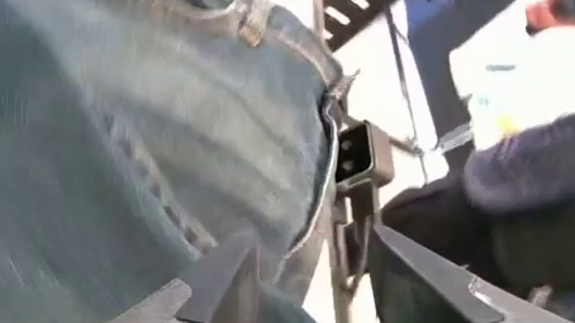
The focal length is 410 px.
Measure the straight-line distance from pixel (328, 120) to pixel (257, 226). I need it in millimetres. 115 millimetres
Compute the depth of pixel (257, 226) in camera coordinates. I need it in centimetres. It's roughly 24.7 centimetres from the lens.
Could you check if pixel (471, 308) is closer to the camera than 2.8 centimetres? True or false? false
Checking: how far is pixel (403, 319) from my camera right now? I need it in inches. About 3.3 inches from the camera.
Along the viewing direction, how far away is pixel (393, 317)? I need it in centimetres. Somewhere near 8.8 centimetres.
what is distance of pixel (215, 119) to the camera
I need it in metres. 0.254 metres from the camera.
